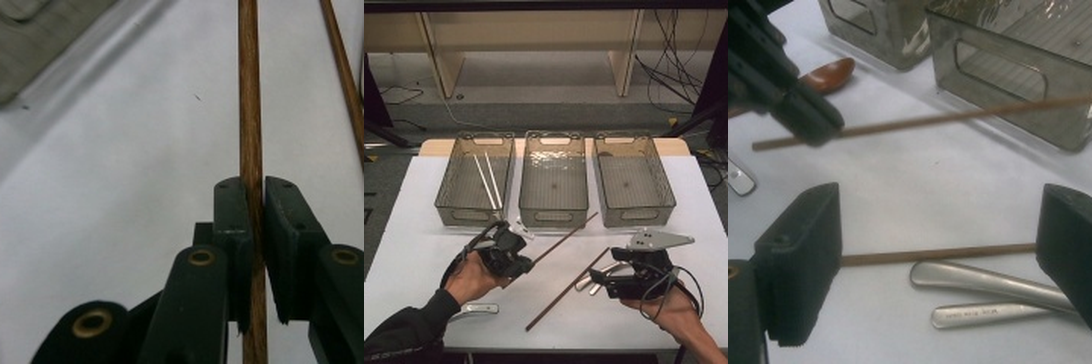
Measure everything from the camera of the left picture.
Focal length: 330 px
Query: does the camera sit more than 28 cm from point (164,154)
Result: No.
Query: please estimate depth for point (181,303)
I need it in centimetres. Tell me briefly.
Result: Point (181,303) has a depth from the camera of 5.7 cm.
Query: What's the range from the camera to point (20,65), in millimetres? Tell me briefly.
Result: The estimated depth of point (20,65) from the camera is 165 mm.
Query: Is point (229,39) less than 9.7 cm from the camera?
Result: No.
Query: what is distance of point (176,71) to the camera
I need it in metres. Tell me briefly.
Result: From where the picture was taken, point (176,71) is about 0.177 m away.
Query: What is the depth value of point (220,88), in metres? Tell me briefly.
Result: From the lens, point (220,88) is about 0.173 m away.
